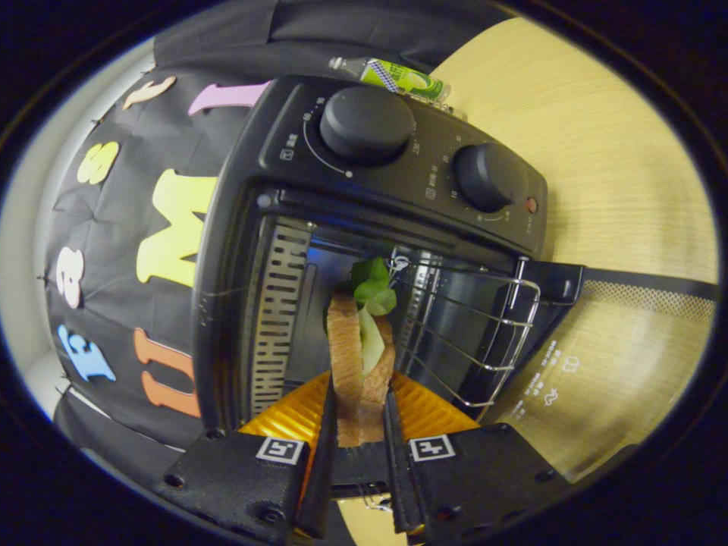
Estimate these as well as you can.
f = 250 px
Operator: I need the actual distance from the black toaster oven located at [390, 174] to the point at [528, 422], not the on-screen one. Use a full sentence.
Robot: The direct distance between the black toaster oven located at [390, 174] and the point at [528, 422] works out to 0.180m.
Operator: Depth estimate for the black toaster oven located at [390, 174], please. Use a full sentence.
Robot: The distance between the lens and the black toaster oven located at [390, 174] is 0.081m.
Operator: I need to know if the point at [400, 231] is closer than 0.2m to the camera. Return a boolean.
Robot: True
Operator: How far into the scene is the point at [504, 261], counting from the camera? Tell me briefly.
Robot: From the lens, the point at [504, 261] is about 0.115m away.
Operator: Estimate the distance between the camera and the point at [528, 422]. Use a full sentence.
Robot: Seen from the camera, the point at [528, 422] lies at a depth of 0.105m.
